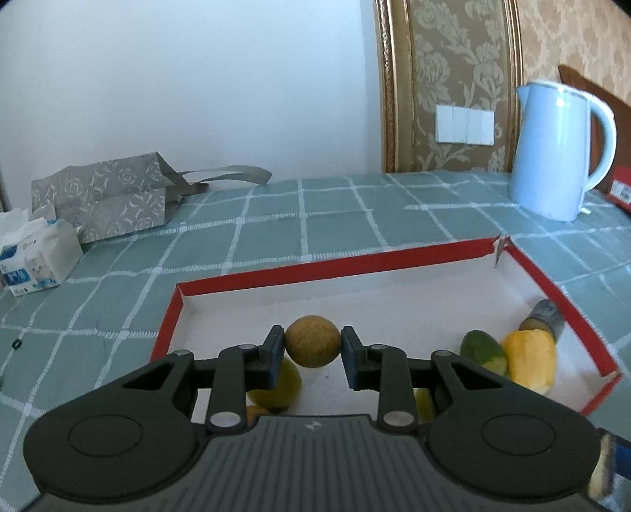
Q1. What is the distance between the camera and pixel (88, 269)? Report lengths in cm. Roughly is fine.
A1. 33 centimetres

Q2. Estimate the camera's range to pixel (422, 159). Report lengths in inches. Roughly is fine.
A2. 24 inches

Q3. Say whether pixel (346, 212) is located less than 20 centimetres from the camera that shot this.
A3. No

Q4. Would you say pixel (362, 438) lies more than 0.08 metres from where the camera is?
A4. No

